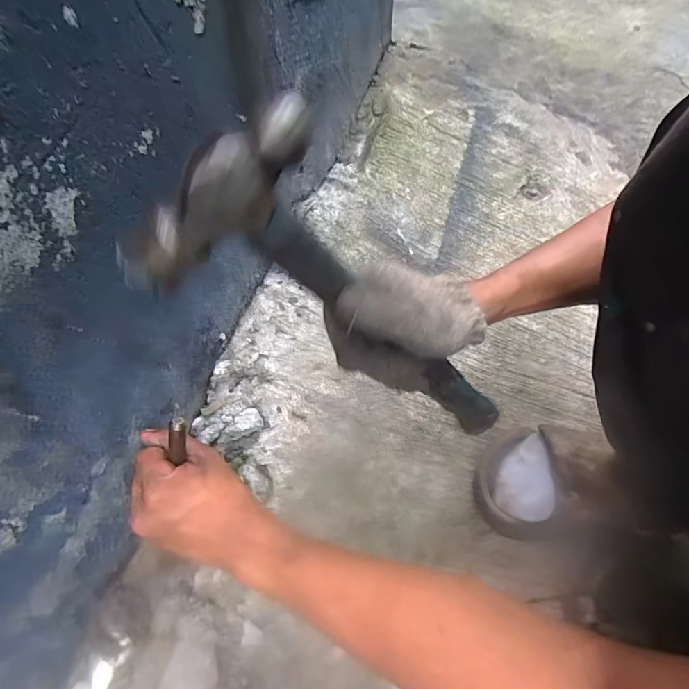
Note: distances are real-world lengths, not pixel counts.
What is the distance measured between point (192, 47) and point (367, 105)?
0.527 meters

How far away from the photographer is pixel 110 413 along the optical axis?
333 millimetres

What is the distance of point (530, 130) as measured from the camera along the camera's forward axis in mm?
860

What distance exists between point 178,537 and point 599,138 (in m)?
1.110

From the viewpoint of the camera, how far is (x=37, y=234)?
0.234 metres

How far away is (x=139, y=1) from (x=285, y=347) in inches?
13.63

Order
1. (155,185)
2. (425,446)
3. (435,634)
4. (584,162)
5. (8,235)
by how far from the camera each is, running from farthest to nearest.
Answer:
1. (584,162)
2. (425,446)
3. (155,185)
4. (435,634)
5. (8,235)

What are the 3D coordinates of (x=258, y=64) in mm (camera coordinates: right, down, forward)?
(-87, -280, 413)

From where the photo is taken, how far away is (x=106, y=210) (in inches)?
10.92

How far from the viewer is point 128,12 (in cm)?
25.2

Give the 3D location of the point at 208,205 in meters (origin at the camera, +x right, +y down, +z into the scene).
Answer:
(-0.067, -0.068, 0.202)

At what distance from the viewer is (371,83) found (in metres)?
0.786

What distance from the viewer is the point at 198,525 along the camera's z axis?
0.302 meters

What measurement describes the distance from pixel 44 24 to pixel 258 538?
32.9cm

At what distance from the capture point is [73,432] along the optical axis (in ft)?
0.973

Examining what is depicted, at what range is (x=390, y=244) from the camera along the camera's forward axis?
632mm

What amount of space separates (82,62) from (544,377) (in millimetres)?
574

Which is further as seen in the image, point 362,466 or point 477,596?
point 362,466

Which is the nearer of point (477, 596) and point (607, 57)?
point (477, 596)

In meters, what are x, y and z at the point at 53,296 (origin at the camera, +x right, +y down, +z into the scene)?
(-0.179, -0.030, 0.254)

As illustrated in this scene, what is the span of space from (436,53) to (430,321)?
0.905 metres

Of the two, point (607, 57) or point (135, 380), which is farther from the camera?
point (607, 57)

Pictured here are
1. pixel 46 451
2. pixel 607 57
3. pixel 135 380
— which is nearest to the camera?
pixel 46 451
